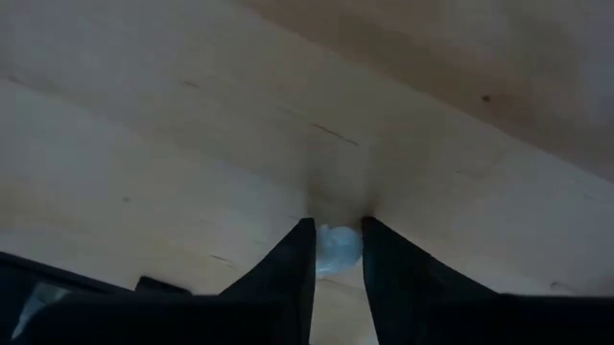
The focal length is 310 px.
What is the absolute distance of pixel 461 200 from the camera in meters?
0.089

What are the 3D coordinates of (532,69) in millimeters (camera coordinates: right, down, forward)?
(48, -22, 65)

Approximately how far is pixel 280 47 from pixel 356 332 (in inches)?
4.91

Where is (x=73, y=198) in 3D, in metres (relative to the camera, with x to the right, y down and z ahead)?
(-0.079, 0.008, 0.103)

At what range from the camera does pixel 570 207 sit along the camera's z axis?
86mm

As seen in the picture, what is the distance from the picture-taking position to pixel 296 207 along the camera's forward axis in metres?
0.094

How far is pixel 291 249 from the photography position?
0.078 m

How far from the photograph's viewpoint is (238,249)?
11.0 centimetres

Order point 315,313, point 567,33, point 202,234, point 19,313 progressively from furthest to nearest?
point 19,313 → point 315,313 → point 202,234 → point 567,33

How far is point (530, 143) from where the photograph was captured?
76mm

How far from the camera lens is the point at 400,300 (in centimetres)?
7.1

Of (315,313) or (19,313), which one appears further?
(19,313)

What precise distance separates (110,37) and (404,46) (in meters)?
0.067

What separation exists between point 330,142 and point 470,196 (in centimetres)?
4.3

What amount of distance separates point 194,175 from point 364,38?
0.195ft

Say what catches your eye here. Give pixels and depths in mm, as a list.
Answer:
- pale trinket [337,246]: 98 mm

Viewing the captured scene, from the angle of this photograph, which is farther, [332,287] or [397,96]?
[332,287]

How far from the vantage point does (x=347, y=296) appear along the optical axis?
0.122 meters
